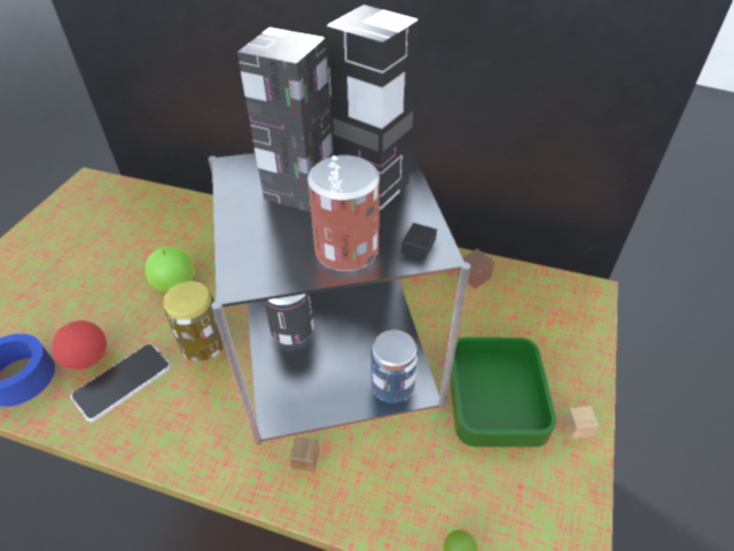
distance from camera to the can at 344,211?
56.3 cm
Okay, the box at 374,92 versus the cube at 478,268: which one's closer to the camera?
the box
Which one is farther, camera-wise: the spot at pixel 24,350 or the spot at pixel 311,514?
the spot at pixel 24,350
